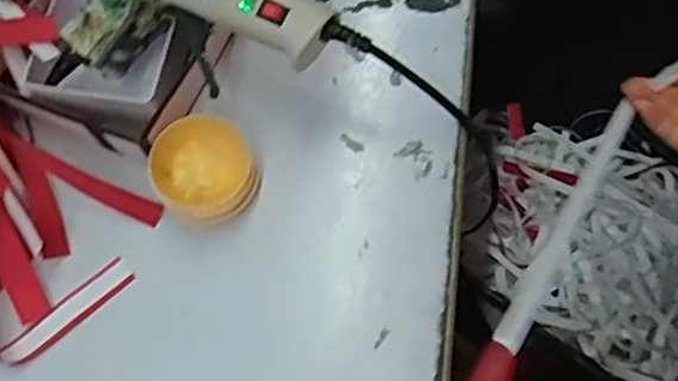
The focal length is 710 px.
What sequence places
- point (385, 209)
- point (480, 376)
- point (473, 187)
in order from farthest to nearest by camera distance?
point (473, 187) → point (385, 209) → point (480, 376)

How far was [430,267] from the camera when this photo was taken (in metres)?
0.364

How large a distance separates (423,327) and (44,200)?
0.207 metres

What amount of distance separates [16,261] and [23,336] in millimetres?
37

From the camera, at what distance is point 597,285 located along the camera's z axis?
0.735m

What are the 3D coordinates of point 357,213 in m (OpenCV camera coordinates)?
(0.010, 0.012, 0.376)

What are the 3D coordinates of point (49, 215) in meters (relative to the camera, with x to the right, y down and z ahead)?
(-0.152, 0.013, 0.377)

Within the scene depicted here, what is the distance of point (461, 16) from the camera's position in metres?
0.411

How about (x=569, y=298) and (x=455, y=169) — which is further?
(x=569, y=298)

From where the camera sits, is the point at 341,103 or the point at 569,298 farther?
the point at 569,298

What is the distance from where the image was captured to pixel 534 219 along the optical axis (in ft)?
2.611

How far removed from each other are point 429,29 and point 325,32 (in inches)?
3.35

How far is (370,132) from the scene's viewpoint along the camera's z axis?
15.44 inches

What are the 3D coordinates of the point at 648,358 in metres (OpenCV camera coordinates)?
(0.297, 0.161, 0.694)

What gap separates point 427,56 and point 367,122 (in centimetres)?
5.4

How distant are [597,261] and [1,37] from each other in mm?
591

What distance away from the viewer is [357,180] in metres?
0.382

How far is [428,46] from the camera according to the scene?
40.9 centimetres

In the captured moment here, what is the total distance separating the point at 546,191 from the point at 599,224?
9.4 centimetres

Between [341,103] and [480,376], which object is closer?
[480,376]

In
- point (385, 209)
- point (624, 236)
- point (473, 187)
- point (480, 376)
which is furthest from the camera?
point (473, 187)

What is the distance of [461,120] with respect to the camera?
0.383 meters

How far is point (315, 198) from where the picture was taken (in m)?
0.383
